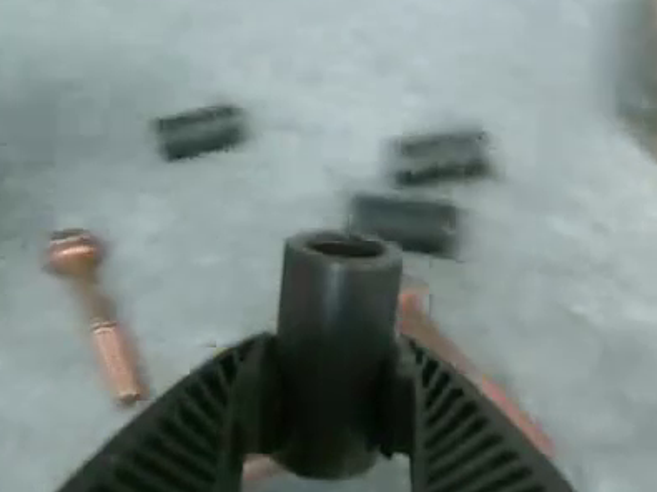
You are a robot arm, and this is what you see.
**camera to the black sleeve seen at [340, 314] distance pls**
11.2cm

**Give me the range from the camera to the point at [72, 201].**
29.7cm

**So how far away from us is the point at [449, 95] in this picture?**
27.9cm

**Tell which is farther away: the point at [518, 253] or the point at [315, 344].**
the point at [518, 253]

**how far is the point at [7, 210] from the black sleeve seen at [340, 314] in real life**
23.3cm

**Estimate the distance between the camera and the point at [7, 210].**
30.5cm

